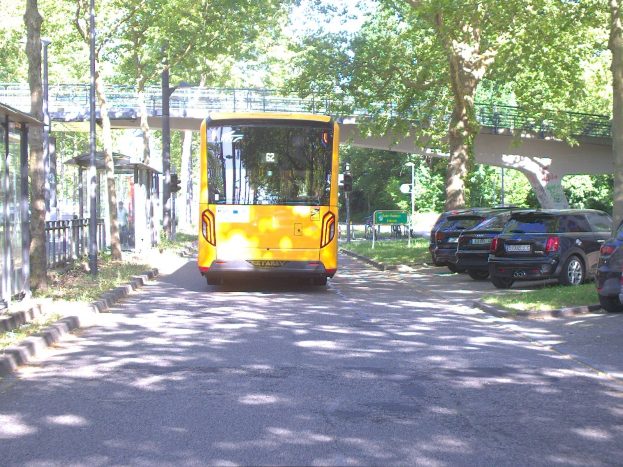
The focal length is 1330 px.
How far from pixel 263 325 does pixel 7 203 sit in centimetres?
396

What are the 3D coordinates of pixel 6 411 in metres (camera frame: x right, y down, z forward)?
(-2.31, 1.34, 10.08)

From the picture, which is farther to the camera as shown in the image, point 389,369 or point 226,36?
point 226,36

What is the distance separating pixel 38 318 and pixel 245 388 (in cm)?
551

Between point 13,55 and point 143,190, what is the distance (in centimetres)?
3576

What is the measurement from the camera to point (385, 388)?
1161 cm

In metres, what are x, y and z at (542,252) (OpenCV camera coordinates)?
(4.13, 0.33, 23.89)

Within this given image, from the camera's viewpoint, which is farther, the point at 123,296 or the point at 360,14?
the point at 360,14

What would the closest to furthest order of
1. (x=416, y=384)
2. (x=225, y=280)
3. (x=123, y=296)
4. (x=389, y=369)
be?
(x=416, y=384)
(x=389, y=369)
(x=123, y=296)
(x=225, y=280)

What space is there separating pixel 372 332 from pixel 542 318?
2.80 metres

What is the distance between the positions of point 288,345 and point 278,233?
8.27 m

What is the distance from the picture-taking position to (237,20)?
4407cm

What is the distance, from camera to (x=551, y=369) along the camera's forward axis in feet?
43.2

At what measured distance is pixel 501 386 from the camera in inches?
464

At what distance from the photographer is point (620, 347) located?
14.8 m

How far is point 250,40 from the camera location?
144 feet

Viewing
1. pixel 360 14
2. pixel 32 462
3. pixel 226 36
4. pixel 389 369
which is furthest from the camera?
pixel 226 36

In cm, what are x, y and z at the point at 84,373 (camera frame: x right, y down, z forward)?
(-212, 130, 1241)

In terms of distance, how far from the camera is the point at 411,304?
22.1m

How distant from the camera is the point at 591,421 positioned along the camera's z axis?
10008mm

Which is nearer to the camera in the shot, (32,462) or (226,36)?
(32,462)

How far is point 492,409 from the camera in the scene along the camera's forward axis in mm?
10514

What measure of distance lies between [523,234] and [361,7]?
816 inches
